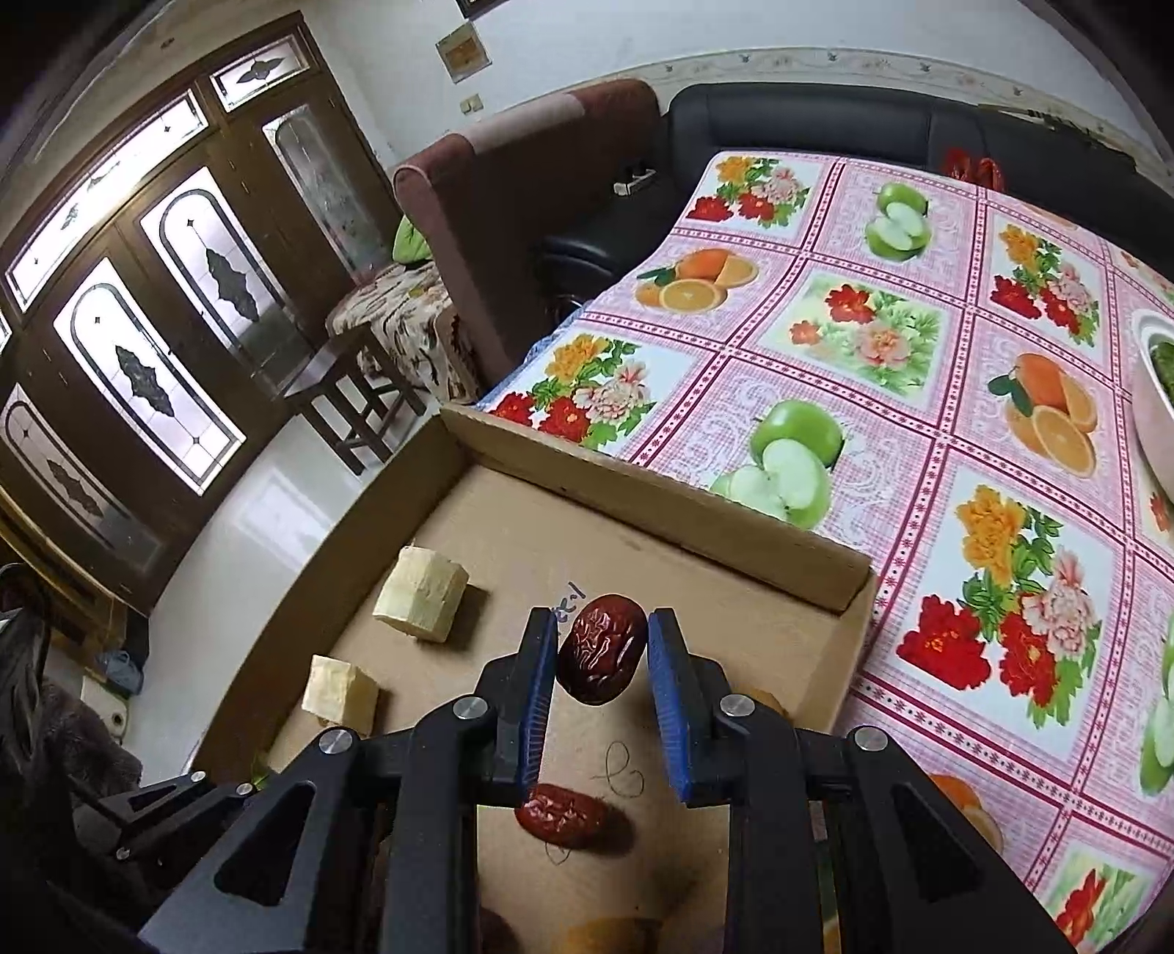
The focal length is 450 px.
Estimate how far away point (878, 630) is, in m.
0.14
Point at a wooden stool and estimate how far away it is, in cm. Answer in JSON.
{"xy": [336, 362], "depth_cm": 134.9}
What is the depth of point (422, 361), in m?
1.57
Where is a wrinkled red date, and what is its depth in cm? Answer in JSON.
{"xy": [605, 643], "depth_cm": 11.6}
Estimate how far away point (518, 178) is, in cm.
97.1
